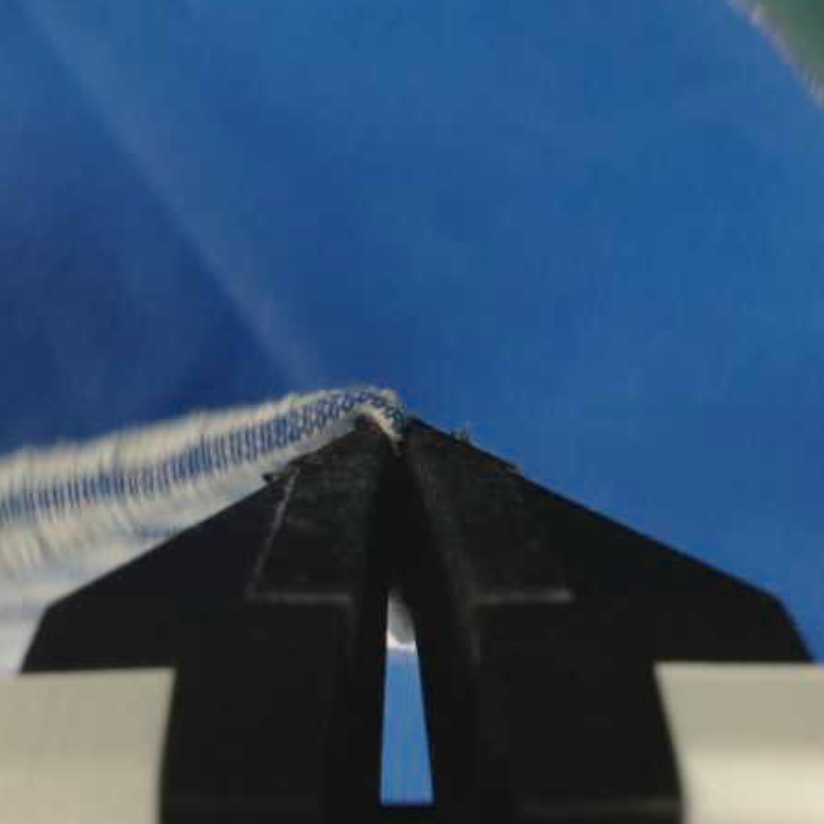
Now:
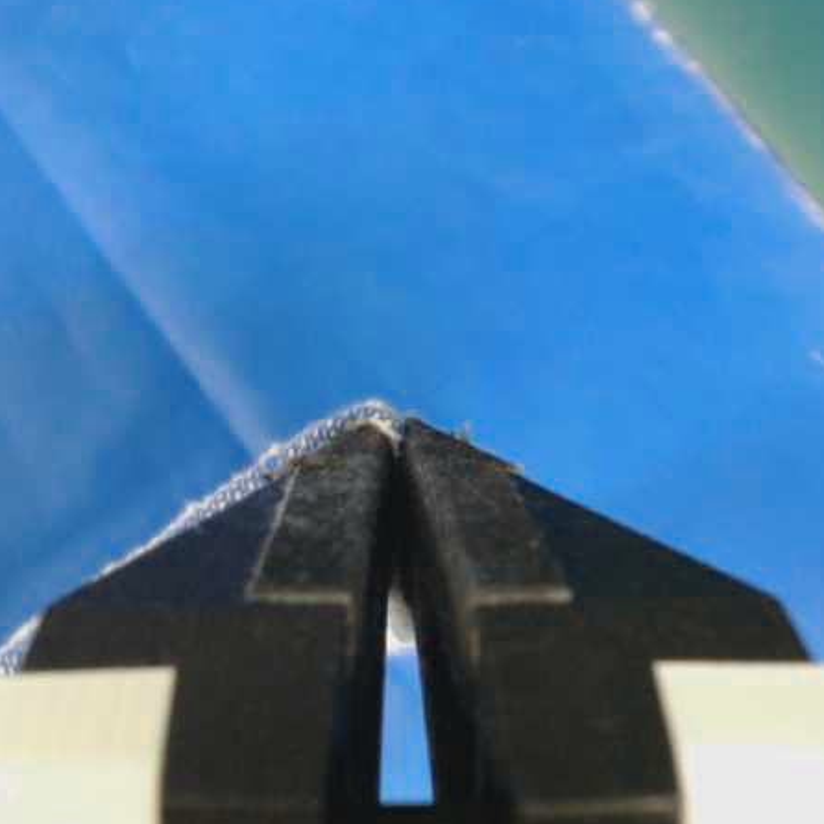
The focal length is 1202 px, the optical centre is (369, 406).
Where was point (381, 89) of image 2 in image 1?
[437, 36]
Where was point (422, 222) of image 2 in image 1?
[476, 171]
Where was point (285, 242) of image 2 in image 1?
[337, 189]
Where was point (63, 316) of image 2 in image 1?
[114, 258]
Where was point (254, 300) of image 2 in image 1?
[305, 246]
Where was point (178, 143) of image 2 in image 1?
[231, 86]
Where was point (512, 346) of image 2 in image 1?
[565, 298]
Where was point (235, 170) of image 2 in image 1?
[288, 115]
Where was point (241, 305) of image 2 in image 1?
[292, 251]
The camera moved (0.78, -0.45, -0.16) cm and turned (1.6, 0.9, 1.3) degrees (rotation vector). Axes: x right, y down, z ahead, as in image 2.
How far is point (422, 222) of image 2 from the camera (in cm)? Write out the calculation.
In image 1: (476, 171)
Lens distortion: small
With the camera's turn undone = (476, 171) rotated by (-1.6, -0.9, -1.3) degrees = (452, 204)
Disparity in x = 452 - 422 = 30 px
Pixels from centre = 452 - 369 = 83 px
Depth = (focal length * move right - pixels from centre * move ahead) / disparity = (1202 * 0.78 - 83 * (-0.16)) / 30 = (937.56 - (-13.28)) / 30 = 950.84 / 30 = 31.7 cm
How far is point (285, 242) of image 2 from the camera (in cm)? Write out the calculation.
In image 1: (337, 189)
Lens distortion: small
With the camera's turn undone = (337, 189) rotated by (-1.6, -0.9, -1.3) degrees = (314, 224)
Disparity in x = 314 - 285 = 29 px
Pixels from centre = 314 - 369 = -55 px
Depth = (focal length * move right - pixels from centre * move ahead) / disparity = (1202 * 0.78 - (-55) * (-0.16)) / 29 = (937.56 - 8.8) / 29 = 928.76 / 29 = 32.0 cm
